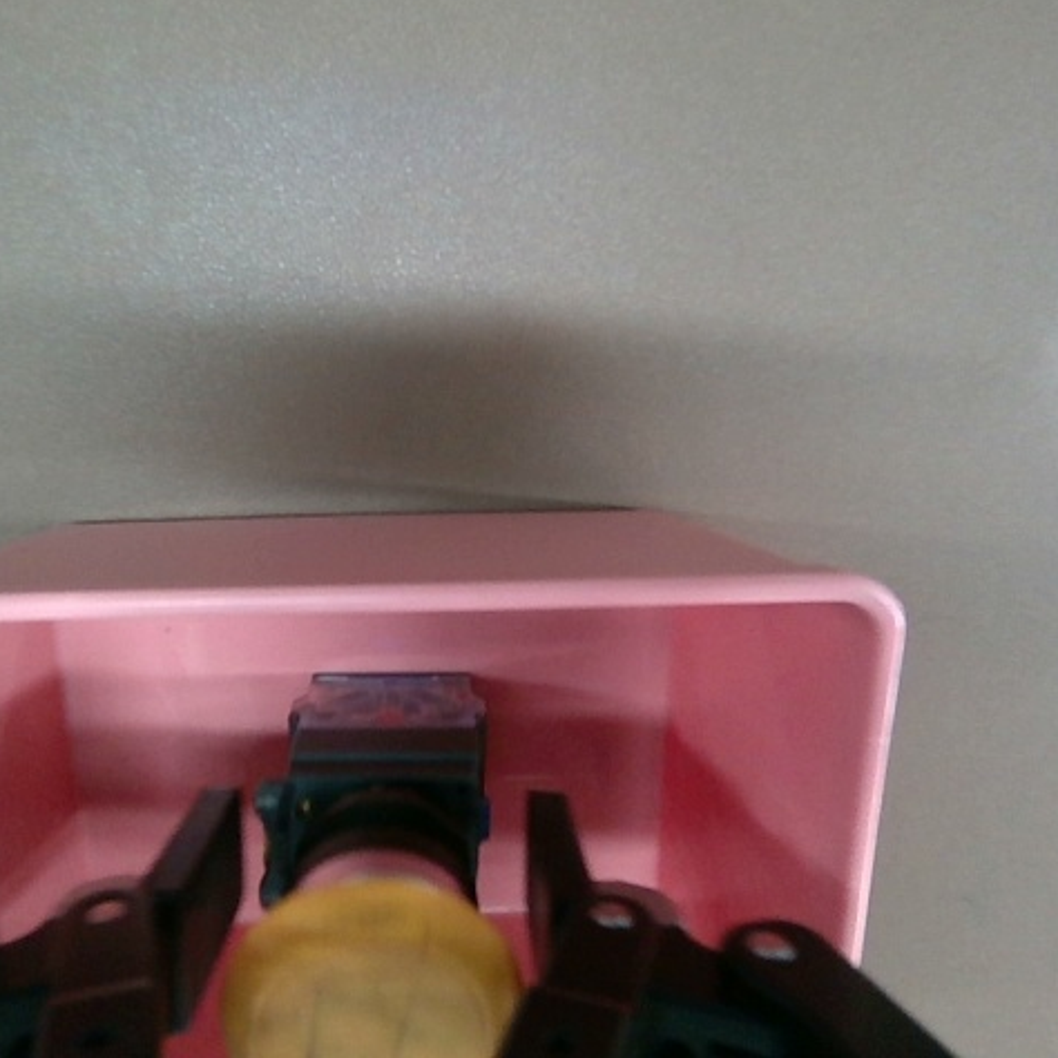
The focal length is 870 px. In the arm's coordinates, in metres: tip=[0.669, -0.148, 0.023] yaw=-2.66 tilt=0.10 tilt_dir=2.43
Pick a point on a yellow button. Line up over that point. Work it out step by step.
Yellow button: at (369, 969)
Spot straight below the gripper: (390, 768)
Gap right in the picture ≈ -0.001 m
Gap up in the picture ≈ 0.017 m (measured in the arm's xy plane; from this camera angle, the point appears below the landing spot)
Picture right, in the arm's axes = (cos(yaw), sin(yaw)) = (cos(-2.66), sin(-2.66)) = (-0.886, -0.463)
Picture up, in the arm's axes = (-sin(yaw), cos(yaw)) = (0.463, -0.886)
Move = gap right · picture right + gap up · picture up = -0.001 · (-0.886, -0.463) + 0.017 · (0.463, -0.886) = (0.009, -0.015) m
Target = tip + move = (0.669, -0.148) + (0.009, -0.015) = (0.678, -0.163) m
Distance to move = √(0.009² + (-0.015)²) = 0.017 m
Lined up to begin with (within 0.02 m)? 0.017 < 0.02, so yes
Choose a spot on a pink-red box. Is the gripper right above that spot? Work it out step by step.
Pink-red box: at (331, 597)
Spot straight below the gripper: (390, 768)
Gap right in the picture ≈ -0.005 m
Gap up in the picture ≈ 0.060 m
Picture right, in the arm's axes = (cos(yaw), sin(yaw)) = (cos(-2.66), sin(-2.66)) = (-0.886, -0.463)
Picture up, in the arm's axes = (-sin(yaw), cos(yaw)) = (0.463, -0.886)
Move = gap right · picture right + gap up · picture up = -0.005 · (-0.886, -0.463) + 0.060 · (0.463, -0.886) = (0.032, -0.051) m
Target = tip + move = (0.669, -0.148) + (0.032, -0.051) = (0.701, -0.199) m
Distance to move = √(0.032² + (-0.051)²) = 0.060 m
Lined up (within 0.02 m)? 0.060 ≥ 0.02, so no
